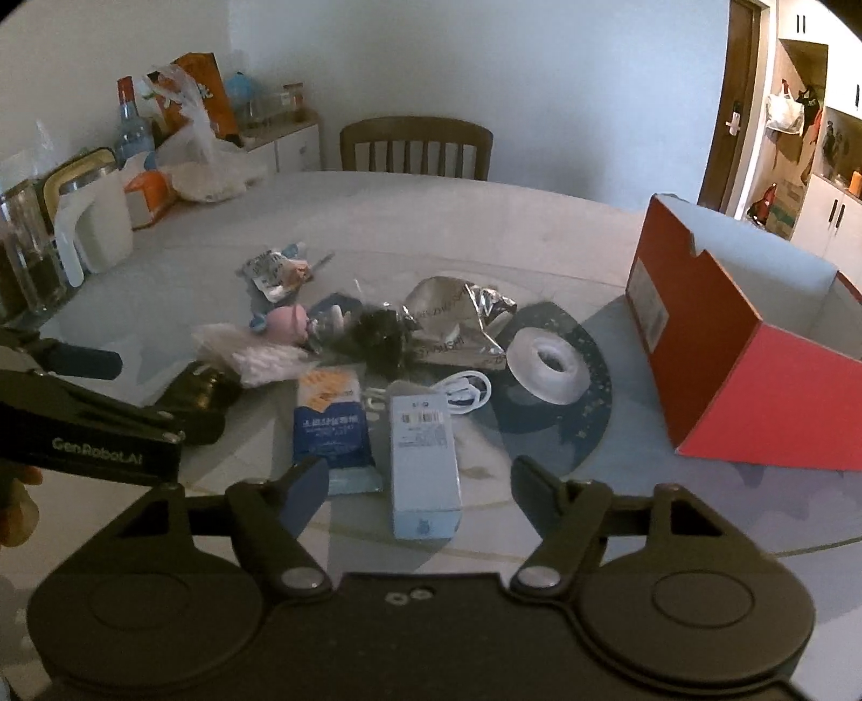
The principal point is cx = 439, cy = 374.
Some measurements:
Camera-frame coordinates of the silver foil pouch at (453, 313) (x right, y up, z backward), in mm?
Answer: [17, 36, -275]
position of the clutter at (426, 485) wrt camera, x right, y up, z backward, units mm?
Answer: [-1, -53, -170]
